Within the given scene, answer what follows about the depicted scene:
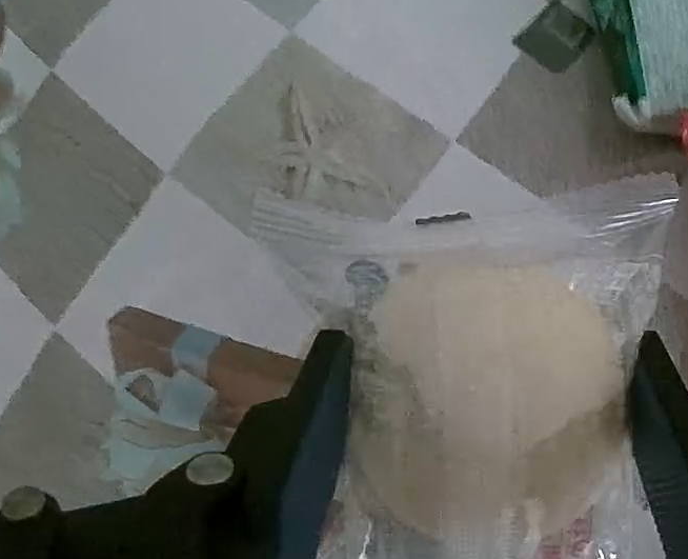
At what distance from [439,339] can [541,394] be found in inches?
0.82

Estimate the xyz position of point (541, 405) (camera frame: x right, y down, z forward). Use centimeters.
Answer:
(3.4, 2.3, 11.0)

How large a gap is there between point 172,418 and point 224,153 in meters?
0.082

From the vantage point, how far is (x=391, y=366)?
117 millimetres

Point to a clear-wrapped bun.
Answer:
[490,388]

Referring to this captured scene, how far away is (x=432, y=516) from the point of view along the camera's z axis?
11.1cm

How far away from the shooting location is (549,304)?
11.5 cm

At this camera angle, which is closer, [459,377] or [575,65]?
[459,377]

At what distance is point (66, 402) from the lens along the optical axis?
189 millimetres

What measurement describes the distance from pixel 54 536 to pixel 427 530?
0.214 ft

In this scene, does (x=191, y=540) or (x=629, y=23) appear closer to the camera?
(x=191, y=540)

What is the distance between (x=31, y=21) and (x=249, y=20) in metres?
0.092

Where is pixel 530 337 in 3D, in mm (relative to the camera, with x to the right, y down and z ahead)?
(33, 11, 113)

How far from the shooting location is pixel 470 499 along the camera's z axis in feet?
0.361

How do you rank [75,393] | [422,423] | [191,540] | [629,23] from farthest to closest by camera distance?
[75,393] → [629,23] → [422,423] → [191,540]

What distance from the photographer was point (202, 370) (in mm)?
187

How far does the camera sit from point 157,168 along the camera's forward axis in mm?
199

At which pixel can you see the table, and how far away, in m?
(328,26), 0.202 m

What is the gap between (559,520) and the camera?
4.42 inches
